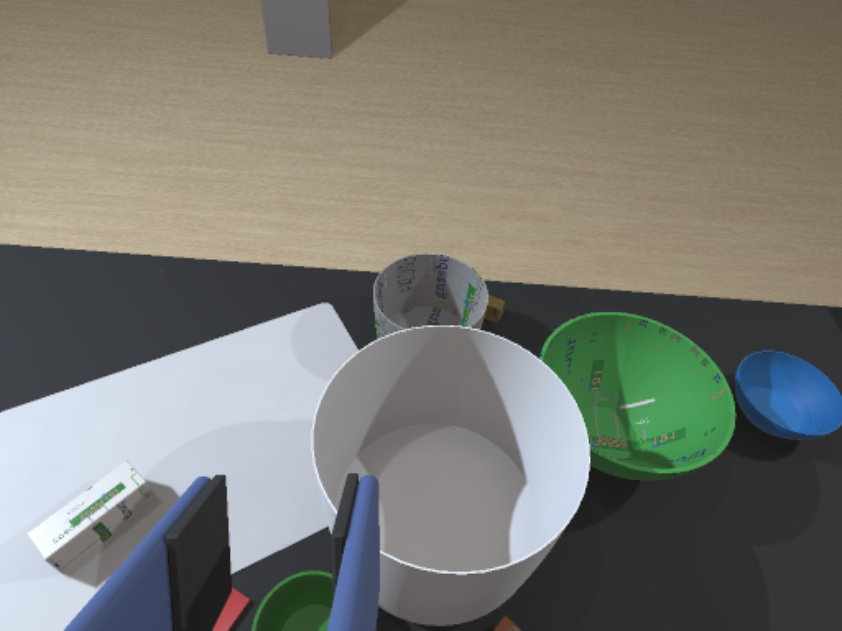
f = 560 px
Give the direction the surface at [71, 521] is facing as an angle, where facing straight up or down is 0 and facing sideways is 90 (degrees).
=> 0
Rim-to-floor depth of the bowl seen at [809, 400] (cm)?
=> 3.9
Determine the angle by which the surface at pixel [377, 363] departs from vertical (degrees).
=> 1
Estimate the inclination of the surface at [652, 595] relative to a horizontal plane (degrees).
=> 0
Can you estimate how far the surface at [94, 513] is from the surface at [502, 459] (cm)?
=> 36.1
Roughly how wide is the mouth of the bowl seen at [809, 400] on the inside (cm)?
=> 10.1
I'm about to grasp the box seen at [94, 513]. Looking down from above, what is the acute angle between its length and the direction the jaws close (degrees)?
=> 49
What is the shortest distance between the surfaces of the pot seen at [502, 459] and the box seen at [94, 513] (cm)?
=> 15.6
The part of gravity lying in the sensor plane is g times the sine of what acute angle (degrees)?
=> 42
